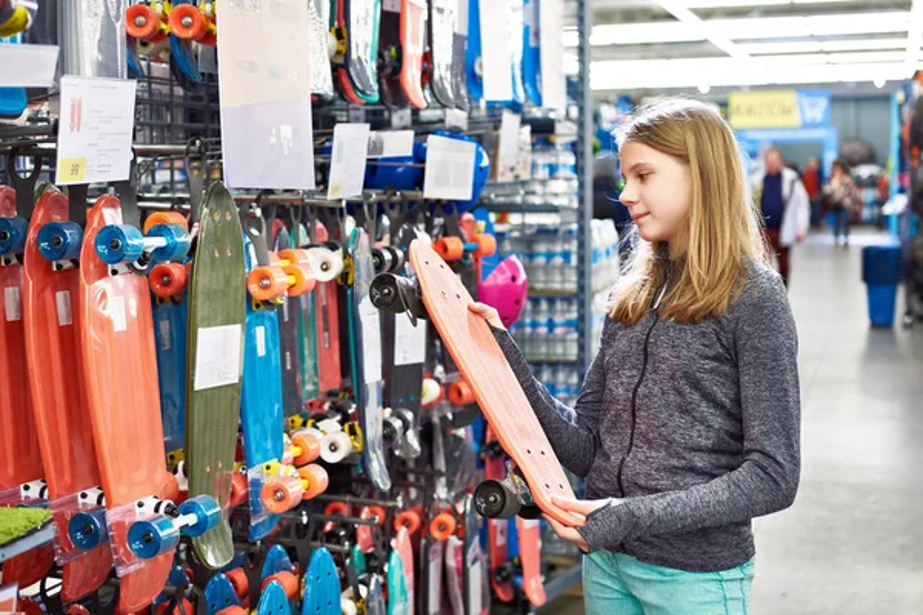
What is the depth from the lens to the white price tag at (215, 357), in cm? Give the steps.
Edges: (217, 325), (217, 387)
Real size across the view ≈ 11.4 cm
Apparent size = 387 - 325 = 62 px
Focal length ≈ 1180 px
Depth = focal length × real size / apparent size = 1180 × 11.4 / 62 = 217.0 cm
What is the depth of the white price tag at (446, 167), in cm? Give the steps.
Edges: (449, 137), (449, 200)
Real size across the view ≈ 16.5 cm
Apparent size = 200 - 137 = 63 px
Depth = focal length × real size / apparent size = 1180 × 16.5 / 63 = 309.0 cm
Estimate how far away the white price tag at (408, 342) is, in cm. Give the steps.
Edges: (405, 313), (405, 365)
Real size across the view ≈ 12.9 cm
Apparent size = 365 - 313 = 52 px
Depth = focal length × real size / apparent size = 1180 × 12.9 / 52 = 292.7 cm
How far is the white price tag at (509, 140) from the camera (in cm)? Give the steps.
Edges: (511, 111), (506, 181)
Real size across the view ≈ 21.8 cm
Apparent size = √((511 - 506)² + (181 - 111)²) = 70 px
Depth = focal length × real size / apparent size = 1180 × 21.8 / 70 = 367.5 cm
